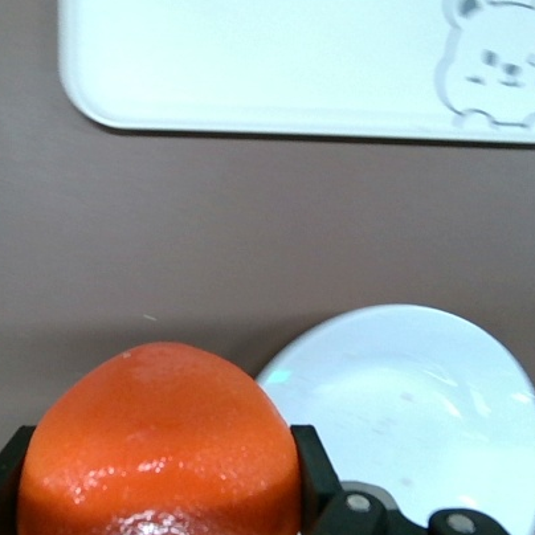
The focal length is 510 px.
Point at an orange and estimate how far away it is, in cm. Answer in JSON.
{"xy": [163, 460], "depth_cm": 12.4}
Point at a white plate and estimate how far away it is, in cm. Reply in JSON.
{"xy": [425, 411], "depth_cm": 34.7}
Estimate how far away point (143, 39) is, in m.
0.31
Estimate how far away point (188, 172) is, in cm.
32.2
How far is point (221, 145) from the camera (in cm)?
32.5
